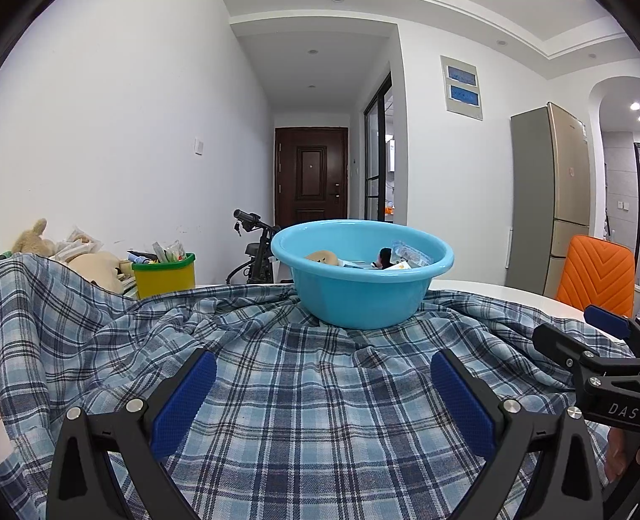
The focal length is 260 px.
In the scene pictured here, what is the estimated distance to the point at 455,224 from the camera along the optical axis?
1626mm

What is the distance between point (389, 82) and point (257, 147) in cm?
164.3

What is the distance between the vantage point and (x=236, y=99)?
1.781 m

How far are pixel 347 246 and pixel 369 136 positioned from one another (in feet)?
9.254

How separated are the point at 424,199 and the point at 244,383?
1637 millimetres

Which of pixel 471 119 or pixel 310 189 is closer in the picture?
pixel 471 119

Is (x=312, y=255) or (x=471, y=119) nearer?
(x=312, y=255)

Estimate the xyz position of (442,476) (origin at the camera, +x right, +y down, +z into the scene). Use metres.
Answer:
(0.093, 0.164, 0.127)

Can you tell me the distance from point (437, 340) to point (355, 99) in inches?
149.31

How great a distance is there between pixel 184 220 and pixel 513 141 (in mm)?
2342

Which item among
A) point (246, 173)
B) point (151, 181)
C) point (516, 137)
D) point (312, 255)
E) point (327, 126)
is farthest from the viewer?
point (327, 126)

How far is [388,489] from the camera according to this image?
125mm

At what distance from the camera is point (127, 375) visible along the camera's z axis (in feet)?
0.681

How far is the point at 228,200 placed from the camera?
1.864 meters

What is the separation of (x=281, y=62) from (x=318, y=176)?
7.118 feet

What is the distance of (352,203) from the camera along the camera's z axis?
3.918m

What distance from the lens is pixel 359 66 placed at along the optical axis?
2.155m

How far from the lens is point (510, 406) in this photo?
5.7 centimetres

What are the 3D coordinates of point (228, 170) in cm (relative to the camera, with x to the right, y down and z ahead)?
(-70.4, -69.3, 181.4)

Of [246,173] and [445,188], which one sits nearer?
[445,188]

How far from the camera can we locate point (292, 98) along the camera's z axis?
127.74 inches

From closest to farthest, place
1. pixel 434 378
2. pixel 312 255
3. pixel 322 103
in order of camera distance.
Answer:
pixel 434 378 < pixel 312 255 < pixel 322 103

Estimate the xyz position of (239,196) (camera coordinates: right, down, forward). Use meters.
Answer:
(-0.716, -0.569, 2.176)
